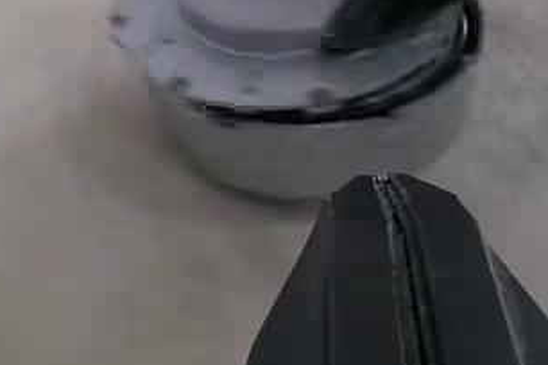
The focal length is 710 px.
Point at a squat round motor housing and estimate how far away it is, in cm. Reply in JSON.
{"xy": [282, 120], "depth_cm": 16.3}
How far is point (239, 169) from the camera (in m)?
0.179
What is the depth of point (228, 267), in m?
0.175
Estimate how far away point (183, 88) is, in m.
0.169
